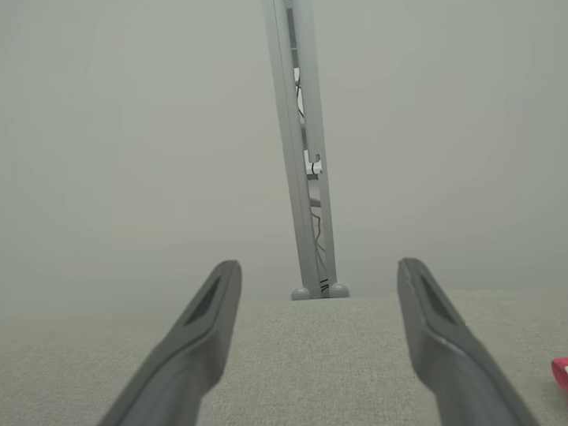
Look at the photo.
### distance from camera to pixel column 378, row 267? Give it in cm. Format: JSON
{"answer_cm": 75.7}

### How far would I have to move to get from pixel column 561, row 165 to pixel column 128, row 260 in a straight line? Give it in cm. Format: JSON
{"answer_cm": 84.4}

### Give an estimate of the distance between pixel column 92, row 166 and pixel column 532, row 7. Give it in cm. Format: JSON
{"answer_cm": 81.9}

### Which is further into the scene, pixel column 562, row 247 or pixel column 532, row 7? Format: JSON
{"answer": "pixel column 562, row 247"}

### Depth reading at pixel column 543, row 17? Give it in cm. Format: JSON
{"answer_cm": 56.5}

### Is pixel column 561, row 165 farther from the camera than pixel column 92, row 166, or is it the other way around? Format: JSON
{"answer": "pixel column 92, row 166"}

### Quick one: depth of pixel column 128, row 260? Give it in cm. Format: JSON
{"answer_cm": 84.2}

